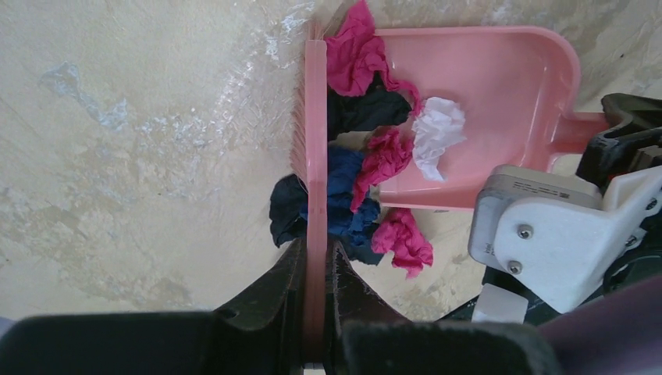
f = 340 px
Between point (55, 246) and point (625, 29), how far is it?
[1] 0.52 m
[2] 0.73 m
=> 1
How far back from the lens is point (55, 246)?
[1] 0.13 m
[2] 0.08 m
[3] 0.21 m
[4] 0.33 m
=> 4
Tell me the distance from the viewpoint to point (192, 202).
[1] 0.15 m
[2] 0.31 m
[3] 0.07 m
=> 2
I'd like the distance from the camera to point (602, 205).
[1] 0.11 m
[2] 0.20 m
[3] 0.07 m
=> 1
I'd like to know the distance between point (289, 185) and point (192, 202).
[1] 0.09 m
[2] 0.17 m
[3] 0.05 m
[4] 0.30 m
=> 1
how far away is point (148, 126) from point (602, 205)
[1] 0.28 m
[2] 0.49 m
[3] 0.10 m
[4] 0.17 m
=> 1
